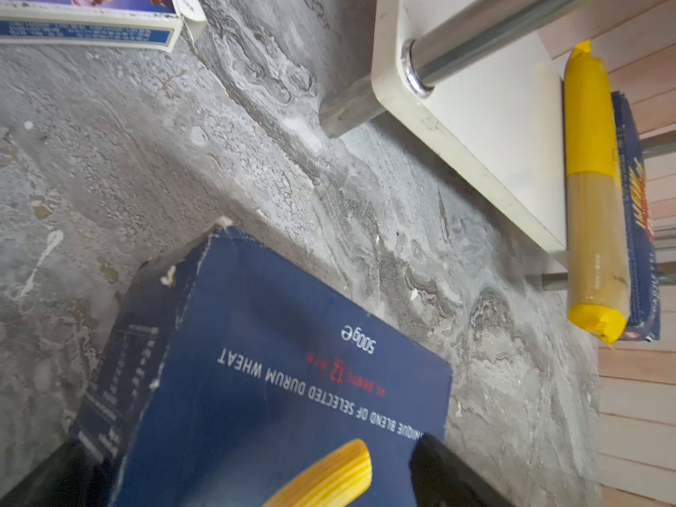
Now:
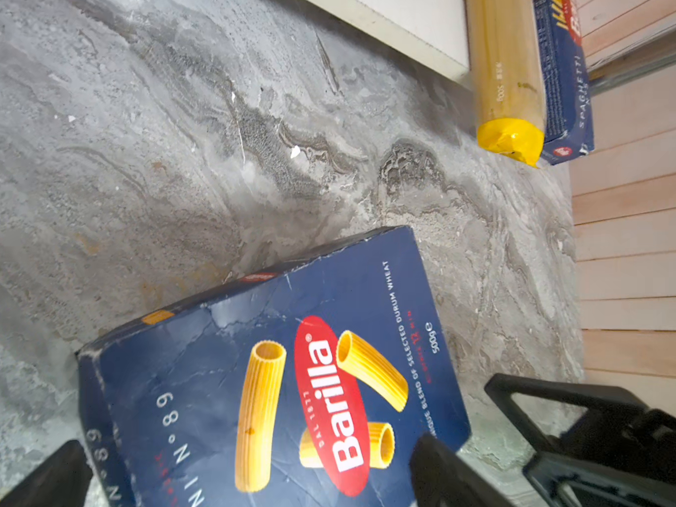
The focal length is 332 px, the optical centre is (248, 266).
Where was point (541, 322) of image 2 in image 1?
[573, 477]
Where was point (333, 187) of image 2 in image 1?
[437, 331]
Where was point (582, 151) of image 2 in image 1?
[648, 338]
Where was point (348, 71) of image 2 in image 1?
[456, 221]
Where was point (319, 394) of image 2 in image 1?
out of view
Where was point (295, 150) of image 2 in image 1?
[414, 292]
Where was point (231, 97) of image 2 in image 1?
[376, 239]
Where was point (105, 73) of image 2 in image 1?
[294, 212]
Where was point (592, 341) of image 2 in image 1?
[609, 499]
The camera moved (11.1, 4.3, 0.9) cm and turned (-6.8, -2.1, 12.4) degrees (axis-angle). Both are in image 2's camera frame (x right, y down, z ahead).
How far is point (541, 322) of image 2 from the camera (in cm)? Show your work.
Match in image 1: (573, 477)
Lens distortion: small, but non-square pixels can throw off triangulation
Estimated depth: about 47.5 cm
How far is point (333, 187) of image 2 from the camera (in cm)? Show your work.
Match in image 1: (437, 331)
Lens distortion: small
Corrected for the turn = (437, 331) rotated by (6.8, 2.1, -12.4) degrees = (457, 248)
Disparity in x = 457 - 333 = 124 px
Pixels from centre = 457 - 248 = 209 px
Depth = (focal length * move right - pixels from centre * move ahead) / disparity = (332 * 11.1 - 209 * 0.9) / 124 = (3685.2 - 188.1) / 124 = 3497.1 / 124 = 28.2 cm
